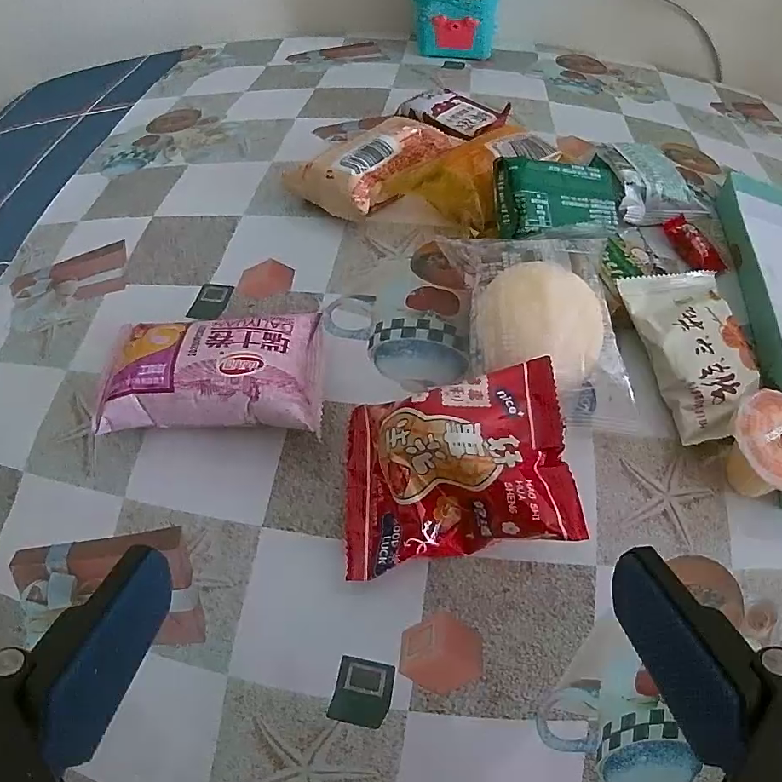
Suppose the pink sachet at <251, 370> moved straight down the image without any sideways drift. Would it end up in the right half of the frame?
no
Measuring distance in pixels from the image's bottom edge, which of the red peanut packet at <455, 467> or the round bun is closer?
the red peanut packet
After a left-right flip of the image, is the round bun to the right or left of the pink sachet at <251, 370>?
left
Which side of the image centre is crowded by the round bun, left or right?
right
